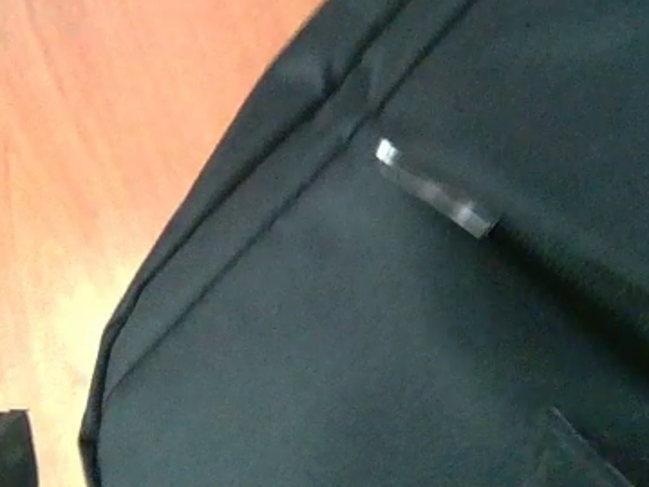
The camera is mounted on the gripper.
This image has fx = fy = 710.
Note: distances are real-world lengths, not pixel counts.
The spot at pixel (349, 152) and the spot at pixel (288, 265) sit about 3 centimeters from each other.
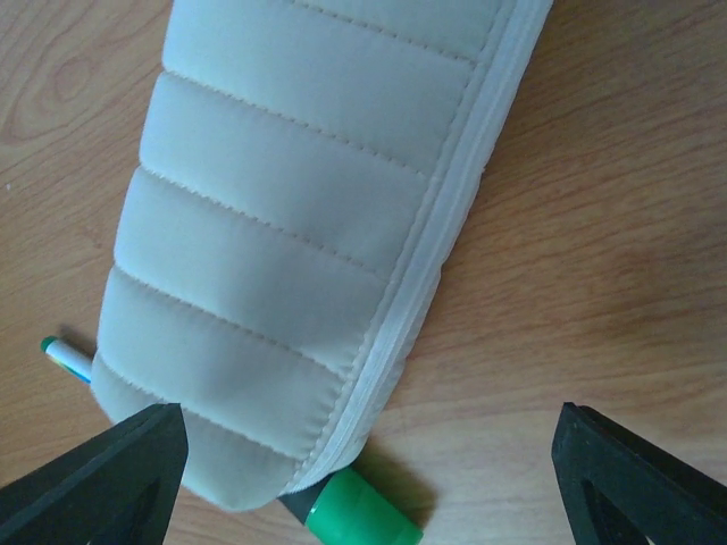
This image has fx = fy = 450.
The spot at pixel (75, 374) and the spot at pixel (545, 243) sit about 21 centimeters from each other.
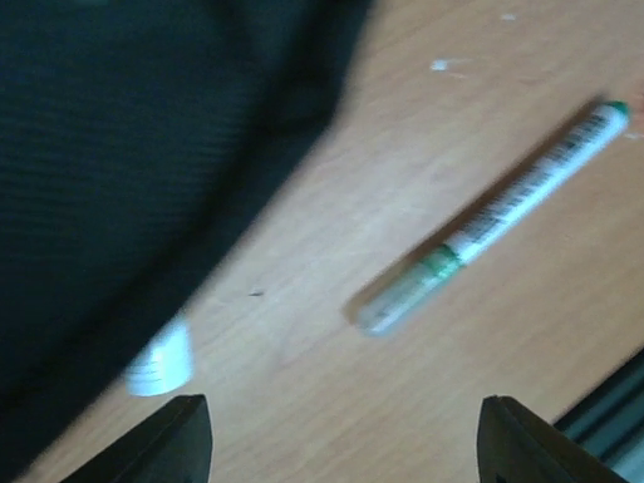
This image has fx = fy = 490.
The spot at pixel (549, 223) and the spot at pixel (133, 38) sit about 17 centimeters from each other.
